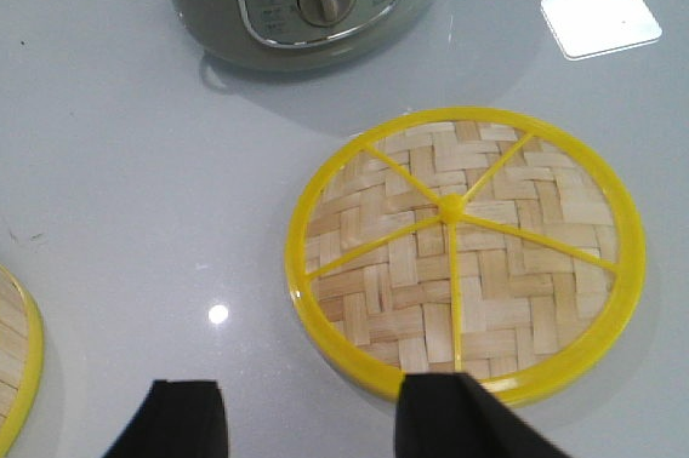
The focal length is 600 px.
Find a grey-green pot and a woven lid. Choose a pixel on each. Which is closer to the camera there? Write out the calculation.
Grey-green pot: at (301, 12), depth ≈ 43.6 cm
Woven lid: at (465, 255), depth ≈ 35.5 cm
Compare the depths: 35.5 < 43.6
Closer to the camera: woven lid
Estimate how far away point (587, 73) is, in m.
0.458
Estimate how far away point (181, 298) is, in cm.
42.6
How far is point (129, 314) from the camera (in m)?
0.428
